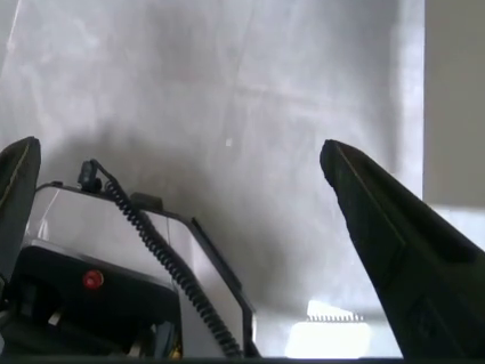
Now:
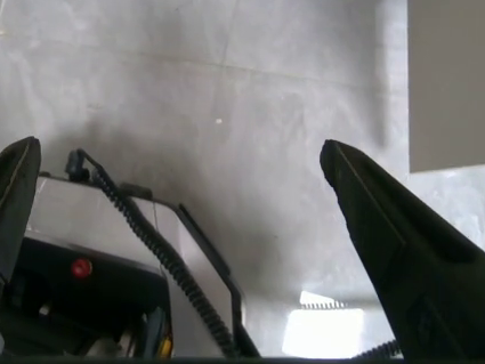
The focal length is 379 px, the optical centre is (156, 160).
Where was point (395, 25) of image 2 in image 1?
[411, 47]
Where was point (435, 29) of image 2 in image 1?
[453, 64]
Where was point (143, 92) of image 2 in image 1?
[153, 110]
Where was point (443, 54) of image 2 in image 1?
[461, 91]
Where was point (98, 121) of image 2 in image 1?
[109, 136]
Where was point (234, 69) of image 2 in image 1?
[246, 89]
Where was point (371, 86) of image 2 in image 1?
[385, 111]
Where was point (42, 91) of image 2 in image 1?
[53, 106]
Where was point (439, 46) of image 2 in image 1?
[457, 82]
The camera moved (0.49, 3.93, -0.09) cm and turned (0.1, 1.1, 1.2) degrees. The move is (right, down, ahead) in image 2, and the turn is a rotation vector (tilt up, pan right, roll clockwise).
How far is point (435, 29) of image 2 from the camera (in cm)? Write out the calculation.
Same point in image 1: (453, 64)
Lens distortion: small
With the camera's turn undone = (453, 64) rotated by (-0.1, -1.1, -1.2) degrees = (439, 60)
Parallax in y = 60 - 29 = 31 px
Pixels from centre = 60 - 160 = -100 px
Depth = (focal length * move down - pixels from centre * move ahead) / parallax = (379 * 3.93 - (-100) * (-0.09)) / 31 = (1489.47 - 9) / 31 = 1480.47 / 31 = 47.8 cm
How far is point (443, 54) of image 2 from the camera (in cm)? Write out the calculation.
Same point in image 1: (461, 91)
Lens distortion: small
With the camera's turn undone = (461, 91) rotated by (-0.1, -1.1, -1.2) degrees = (448, 87)
Parallax in y = 87 - 54 = 33 px
Pixels from centre = 87 - 160 = -73 px
Depth = (focal length * move down - pixels from centre * move ahead) / parallax = (379 * 3.93 - (-73) * (-0.09)) / 33 = (1489.47 - 6.57) / 33 = 1482.9 / 33 = 44.9 cm
